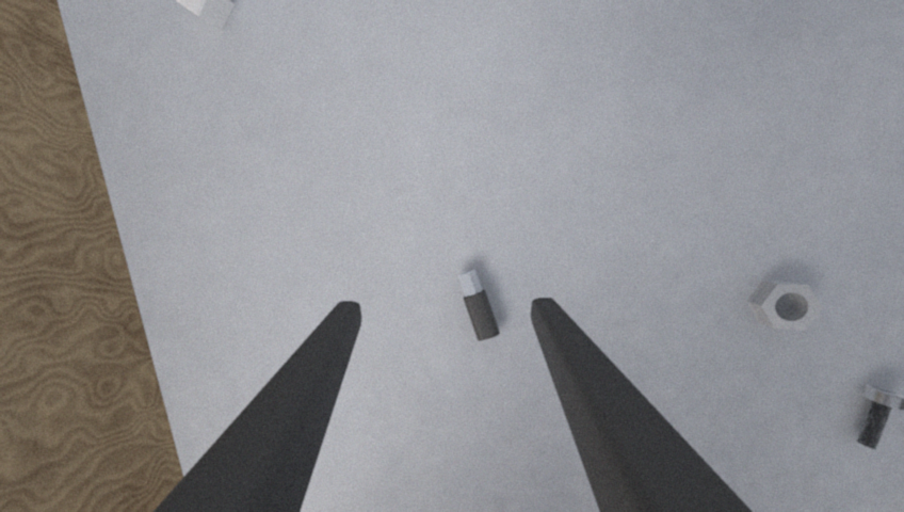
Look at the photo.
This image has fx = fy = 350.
how far is the hand from the bolt near (877, 414) at the finger tips
=> ~26.5 cm
how far is the hand from the plug near (478, 306) at the finger tips
=> ~12.1 cm
how far is the hand from the surface at (425, 104) at the finger tips
=> ~17.8 cm
how far is the hand from the surface at (375, 160) at the finger tips
=> ~17.1 cm
how far is the hand from the surface at (342, 83) at the finger tips
=> ~21.2 cm
